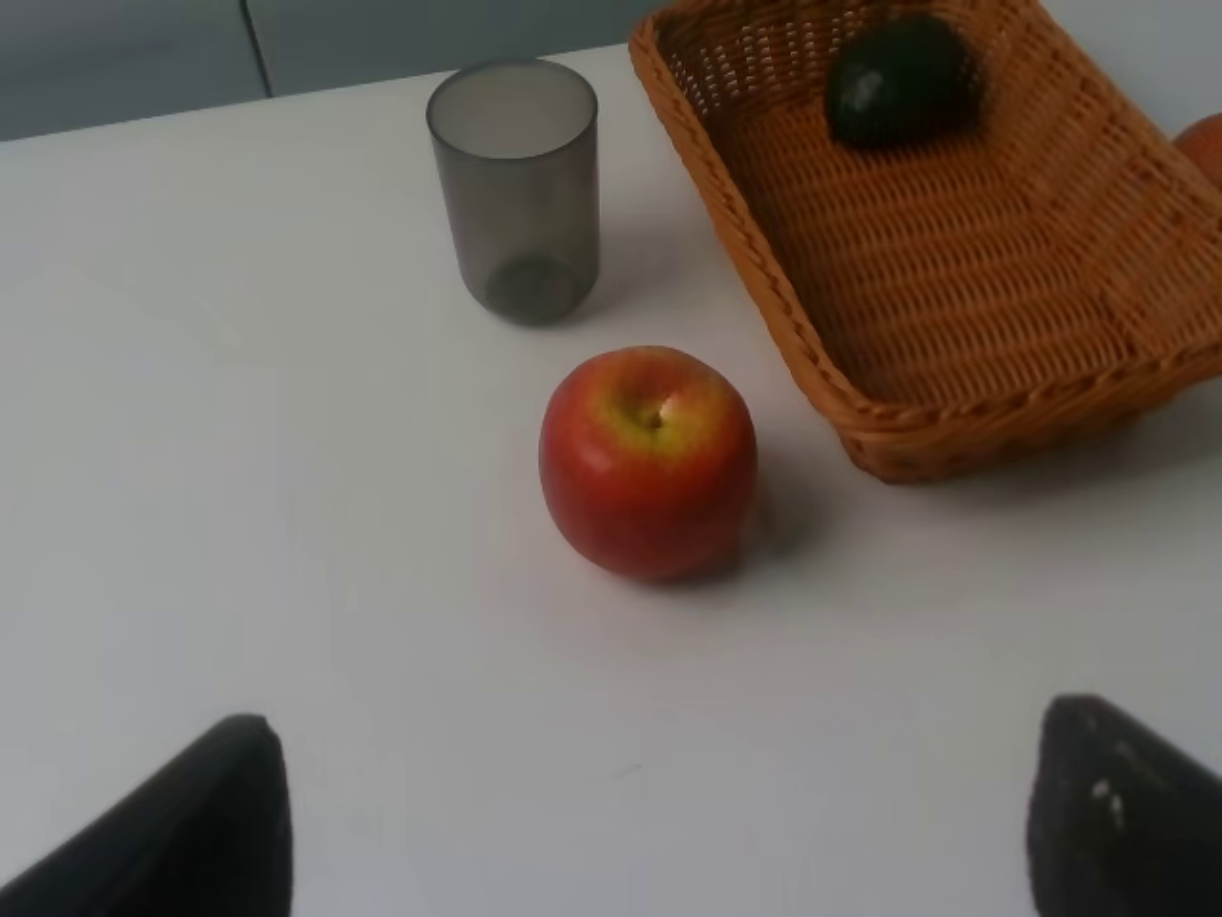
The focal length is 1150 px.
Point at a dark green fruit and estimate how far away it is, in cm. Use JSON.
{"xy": [898, 79], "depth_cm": 53.9}
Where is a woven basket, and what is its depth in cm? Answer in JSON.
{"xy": [993, 430], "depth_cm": 39.1}
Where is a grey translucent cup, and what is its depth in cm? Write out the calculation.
Pixel: (512, 188)
Endpoints: (511, 64), (515, 324)
Apparent span = √((515 − 511)² + (324 − 64)²) = 260 px
Real span ≈ 10.6 cm
Depth = focal length × real span / apparent span = 1150 × 10.6 / 260 = 46.9 cm
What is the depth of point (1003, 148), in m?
0.554
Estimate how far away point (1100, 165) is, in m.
0.500
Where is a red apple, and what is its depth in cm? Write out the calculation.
Pixel: (648, 461)
Endpoints: (649, 346), (649, 581)
Apparent span = 581 − 346 = 235 px
Real span ≈ 8.3 cm
Depth = focal length × real span / apparent span = 1150 × 8.3 / 235 = 40.6 cm
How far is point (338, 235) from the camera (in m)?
0.545
